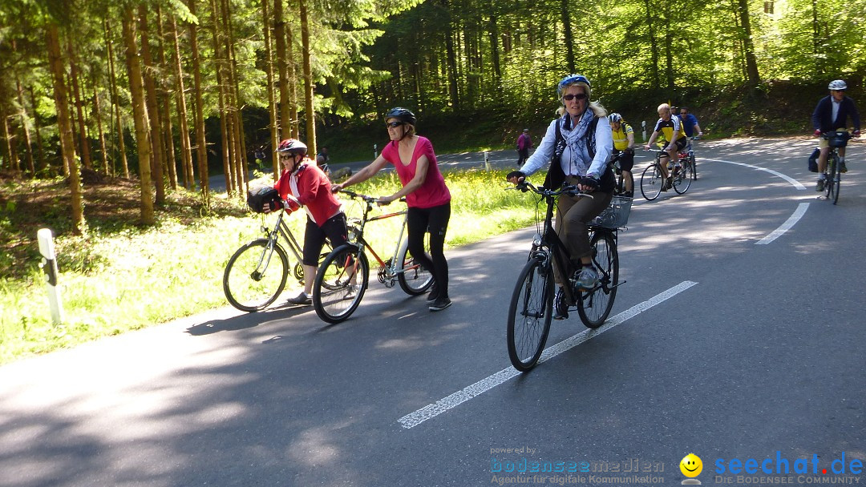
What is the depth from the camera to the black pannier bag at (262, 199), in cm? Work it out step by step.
Edge pixels: (248, 205), (281, 198)
Actual span across the line of sight ≈ 34.4 cm
Span in the image = √((281 − 248)² + (205 − 198)²) = 34 px
Focal length ≈ 670 px
Depth = focal length × actual span ÷ span in the image = 670 × 34.4 ÷ 34 = 677.9 cm
